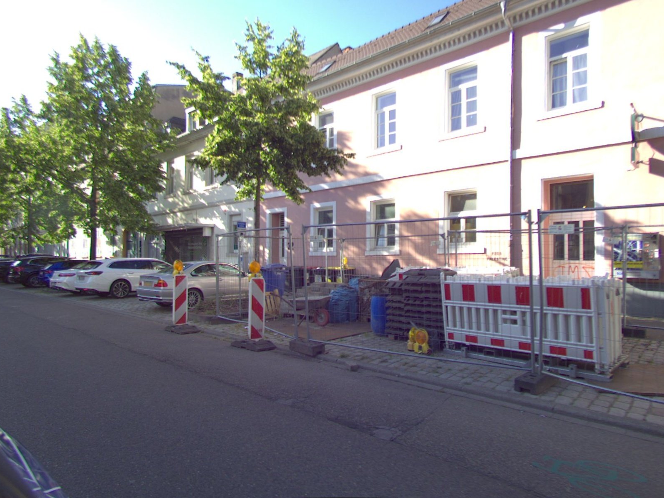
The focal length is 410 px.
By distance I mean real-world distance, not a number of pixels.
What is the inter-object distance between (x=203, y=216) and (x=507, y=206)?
1654cm

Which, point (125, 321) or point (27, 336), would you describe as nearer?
point (27, 336)

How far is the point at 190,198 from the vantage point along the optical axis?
24.0 m

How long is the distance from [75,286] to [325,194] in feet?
32.3

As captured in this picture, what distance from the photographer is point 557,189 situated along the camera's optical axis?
1125cm

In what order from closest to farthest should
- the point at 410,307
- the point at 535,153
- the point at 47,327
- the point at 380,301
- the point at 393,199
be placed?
the point at 410,307 → the point at 380,301 → the point at 47,327 → the point at 535,153 → the point at 393,199

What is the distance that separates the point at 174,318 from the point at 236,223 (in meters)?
8.89

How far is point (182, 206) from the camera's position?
2452 cm

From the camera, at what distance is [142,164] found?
21287 millimetres

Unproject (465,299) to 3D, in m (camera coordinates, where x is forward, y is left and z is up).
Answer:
(6.03, -1.97, -0.72)

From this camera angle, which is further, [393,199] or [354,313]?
[393,199]

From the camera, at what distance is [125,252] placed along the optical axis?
30875 millimetres

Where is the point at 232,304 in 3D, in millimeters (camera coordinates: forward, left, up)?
(11138, 2642, -1449)

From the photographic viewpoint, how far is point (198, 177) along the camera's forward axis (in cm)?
2345

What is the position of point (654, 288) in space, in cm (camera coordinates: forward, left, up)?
(924, -740, -88)

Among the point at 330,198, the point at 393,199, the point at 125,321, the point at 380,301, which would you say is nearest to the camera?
the point at 380,301

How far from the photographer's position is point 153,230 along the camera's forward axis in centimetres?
2370

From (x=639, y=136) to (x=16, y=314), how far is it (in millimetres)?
16548

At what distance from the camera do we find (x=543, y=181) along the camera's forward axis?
1101cm

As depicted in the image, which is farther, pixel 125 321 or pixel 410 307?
pixel 125 321

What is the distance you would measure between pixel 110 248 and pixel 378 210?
82.5 ft

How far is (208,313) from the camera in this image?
10114 mm

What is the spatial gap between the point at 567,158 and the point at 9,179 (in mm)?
26094
